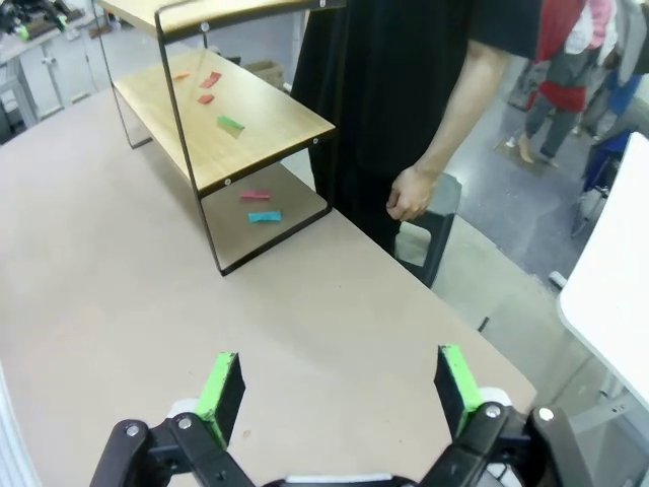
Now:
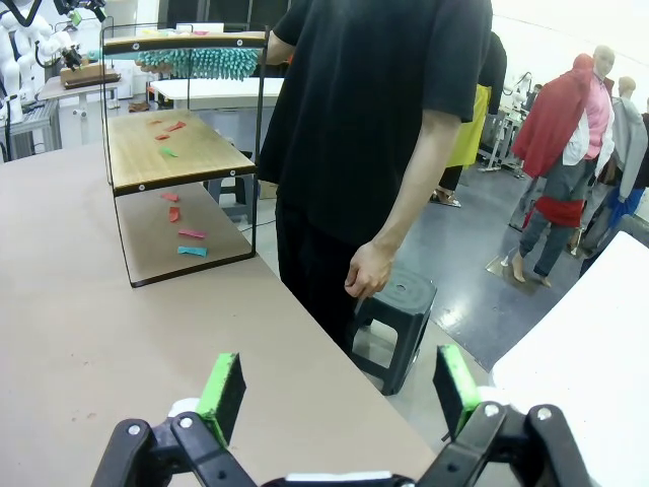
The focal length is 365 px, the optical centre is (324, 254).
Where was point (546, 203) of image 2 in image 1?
[550, 88]
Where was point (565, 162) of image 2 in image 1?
[568, 50]
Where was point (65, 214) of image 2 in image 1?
[98, 200]
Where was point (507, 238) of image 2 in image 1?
[508, 117]
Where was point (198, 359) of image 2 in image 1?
[325, 343]
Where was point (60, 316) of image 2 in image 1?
[156, 332]
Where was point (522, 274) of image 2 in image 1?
[529, 155]
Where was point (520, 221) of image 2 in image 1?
[520, 100]
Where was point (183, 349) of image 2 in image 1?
[307, 336]
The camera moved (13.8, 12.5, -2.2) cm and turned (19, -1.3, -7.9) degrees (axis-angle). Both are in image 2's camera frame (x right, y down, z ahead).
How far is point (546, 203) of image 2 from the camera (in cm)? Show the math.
Match in image 1: (550, 88)
Lens distortion: too large to triangulate
Estimated depth ≈ 199.9 cm
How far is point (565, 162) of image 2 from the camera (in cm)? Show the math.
Match in image 1: (568, 50)
Lens distortion: too large to triangulate
Estimated depth ≈ 180.9 cm
